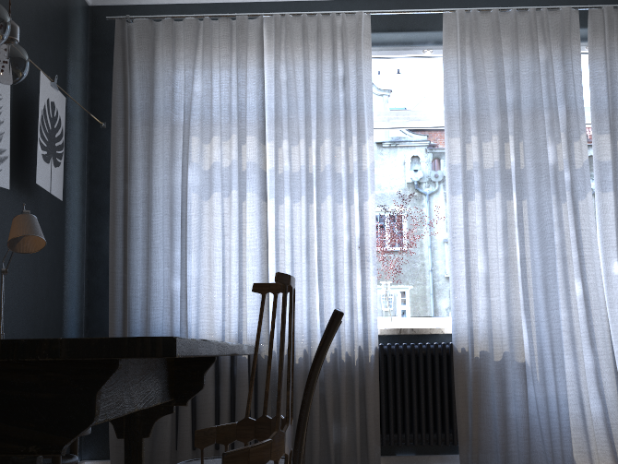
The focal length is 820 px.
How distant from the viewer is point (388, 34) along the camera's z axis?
529 cm

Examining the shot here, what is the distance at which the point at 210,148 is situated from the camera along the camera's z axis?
499 cm

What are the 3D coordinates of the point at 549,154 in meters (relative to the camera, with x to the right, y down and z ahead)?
(1.45, -0.47, 4.94)

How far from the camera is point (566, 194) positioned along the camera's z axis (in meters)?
4.91

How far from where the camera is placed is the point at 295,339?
4.76 metres

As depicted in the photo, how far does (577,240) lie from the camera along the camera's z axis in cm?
481

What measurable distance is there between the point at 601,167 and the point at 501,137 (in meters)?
0.63

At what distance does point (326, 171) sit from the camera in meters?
4.95

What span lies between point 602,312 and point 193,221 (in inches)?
97.7

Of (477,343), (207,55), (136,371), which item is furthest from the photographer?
(207,55)

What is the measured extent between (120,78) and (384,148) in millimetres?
1726

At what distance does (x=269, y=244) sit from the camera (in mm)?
4877

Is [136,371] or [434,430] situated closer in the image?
[136,371]

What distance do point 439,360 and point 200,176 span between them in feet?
5.98

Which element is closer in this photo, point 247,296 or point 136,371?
point 136,371

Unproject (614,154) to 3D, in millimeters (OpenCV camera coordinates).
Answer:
(1825, -462, 4897)

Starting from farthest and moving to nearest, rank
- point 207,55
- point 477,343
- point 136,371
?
point 207,55, point 477,343, point 136,371

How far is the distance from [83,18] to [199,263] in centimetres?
174

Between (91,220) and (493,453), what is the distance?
2.80 m

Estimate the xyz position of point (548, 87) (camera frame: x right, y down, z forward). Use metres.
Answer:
(1.45, -0.88, 4.98)

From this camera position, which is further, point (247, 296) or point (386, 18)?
point (386, 18)

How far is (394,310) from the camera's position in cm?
497

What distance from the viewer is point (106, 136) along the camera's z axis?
17.0 feet
